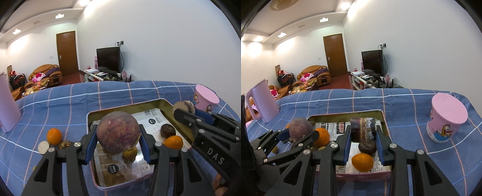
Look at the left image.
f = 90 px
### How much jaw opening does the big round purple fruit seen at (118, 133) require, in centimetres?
4.6

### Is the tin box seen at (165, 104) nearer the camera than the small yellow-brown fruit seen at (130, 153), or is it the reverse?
small yellow-brown fruit

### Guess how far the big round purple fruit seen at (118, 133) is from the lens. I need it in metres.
0.083

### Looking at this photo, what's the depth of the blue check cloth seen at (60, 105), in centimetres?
24.4

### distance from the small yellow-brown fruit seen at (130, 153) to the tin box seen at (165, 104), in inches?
6.3

